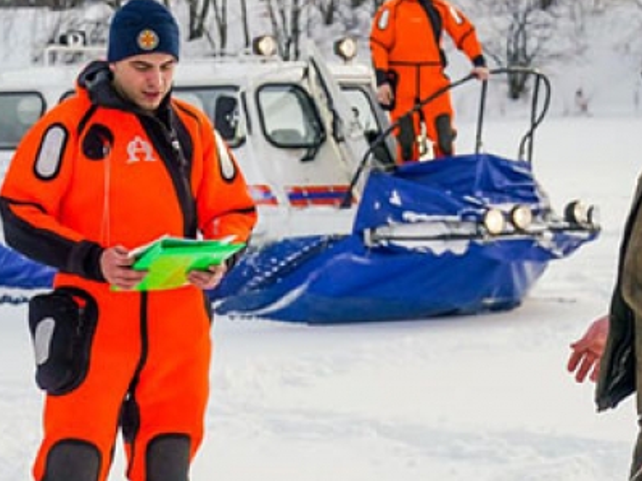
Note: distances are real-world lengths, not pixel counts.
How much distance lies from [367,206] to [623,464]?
10.5ft

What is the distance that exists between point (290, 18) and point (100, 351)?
105 ft

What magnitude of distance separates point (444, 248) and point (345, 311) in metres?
0.73

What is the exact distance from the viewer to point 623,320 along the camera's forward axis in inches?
129

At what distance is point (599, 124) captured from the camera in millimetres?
25620

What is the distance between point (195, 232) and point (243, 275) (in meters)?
4.72

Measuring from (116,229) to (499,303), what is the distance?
5165 mm

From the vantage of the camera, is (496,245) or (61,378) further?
(496,245)

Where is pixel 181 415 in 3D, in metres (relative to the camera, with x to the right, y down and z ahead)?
(-0.38, 0.48, 4.06)

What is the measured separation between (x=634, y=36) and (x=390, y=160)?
26.4 m

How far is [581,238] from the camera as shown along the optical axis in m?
8.80

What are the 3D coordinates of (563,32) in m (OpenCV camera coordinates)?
(5.80, -4.94, 35.77)

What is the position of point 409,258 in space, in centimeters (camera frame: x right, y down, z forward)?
(51, 10, 863)

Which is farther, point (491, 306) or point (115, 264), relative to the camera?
point (491, 306)

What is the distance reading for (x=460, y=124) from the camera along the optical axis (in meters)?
27.0

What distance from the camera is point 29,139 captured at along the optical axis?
421 cm

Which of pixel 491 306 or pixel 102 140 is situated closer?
pixel 102 140

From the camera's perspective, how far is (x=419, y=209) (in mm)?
8621

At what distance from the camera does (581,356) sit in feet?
11.5

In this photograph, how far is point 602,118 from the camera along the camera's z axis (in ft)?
92.3

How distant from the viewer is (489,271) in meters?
8.70
